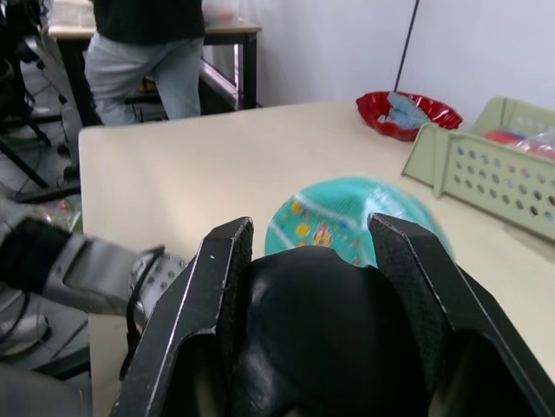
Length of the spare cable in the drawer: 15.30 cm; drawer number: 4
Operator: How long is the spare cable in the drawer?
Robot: The spare cable is 15.30 cm long.
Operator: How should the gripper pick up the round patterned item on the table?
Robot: Grip it gently by the rim and keep it level as it's lifted.
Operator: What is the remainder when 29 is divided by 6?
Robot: The remainder is 5
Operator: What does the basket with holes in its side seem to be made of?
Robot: Molded plastic
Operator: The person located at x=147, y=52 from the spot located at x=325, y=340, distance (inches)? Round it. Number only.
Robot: 48
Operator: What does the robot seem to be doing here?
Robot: It seems to be reaching over a table toward a plate, perhaps to pick it up or put something on it.
